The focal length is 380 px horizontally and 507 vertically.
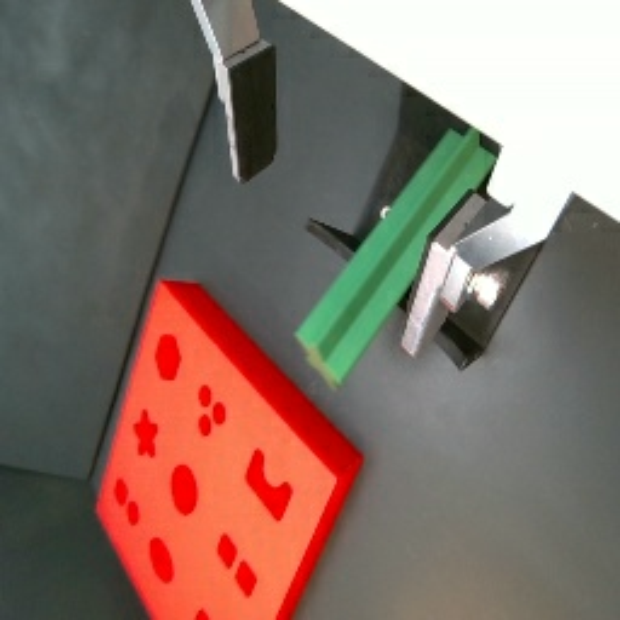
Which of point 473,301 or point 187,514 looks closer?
point 473,301

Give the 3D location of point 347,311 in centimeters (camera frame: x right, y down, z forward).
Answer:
(2.5, -0.1, 20.8)

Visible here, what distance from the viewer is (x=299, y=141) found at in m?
0.348

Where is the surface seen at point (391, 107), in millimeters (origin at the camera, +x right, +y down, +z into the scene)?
(71, -123, 302)

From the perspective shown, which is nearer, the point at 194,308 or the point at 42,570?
the point at 194,308

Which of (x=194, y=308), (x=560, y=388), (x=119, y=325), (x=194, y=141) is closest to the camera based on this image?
(x=560, y=388)

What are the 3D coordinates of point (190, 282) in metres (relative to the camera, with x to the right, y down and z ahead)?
(-0.125, -0.026, 0.423)

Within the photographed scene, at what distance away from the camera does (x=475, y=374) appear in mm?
268

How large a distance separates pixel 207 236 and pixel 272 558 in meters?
0.248

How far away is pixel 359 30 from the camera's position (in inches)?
3.26

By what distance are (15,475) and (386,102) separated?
566 millimetres

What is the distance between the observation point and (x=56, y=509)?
1.607 feet

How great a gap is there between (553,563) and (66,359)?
511 mm

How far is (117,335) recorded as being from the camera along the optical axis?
468mm

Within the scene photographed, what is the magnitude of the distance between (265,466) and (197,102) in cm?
28.7

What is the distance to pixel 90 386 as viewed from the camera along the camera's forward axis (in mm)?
482

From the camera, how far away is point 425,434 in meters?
0.287

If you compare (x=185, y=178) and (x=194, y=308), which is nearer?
(x=194, y=308)

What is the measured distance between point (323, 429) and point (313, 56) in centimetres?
24.7

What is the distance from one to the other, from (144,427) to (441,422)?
297mm

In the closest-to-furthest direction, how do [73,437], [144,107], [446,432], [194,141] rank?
[446,432]
[144,107]
[194,141]
[73,437]

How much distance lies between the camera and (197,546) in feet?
1.139

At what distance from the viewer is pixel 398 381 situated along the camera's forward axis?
0.298 m
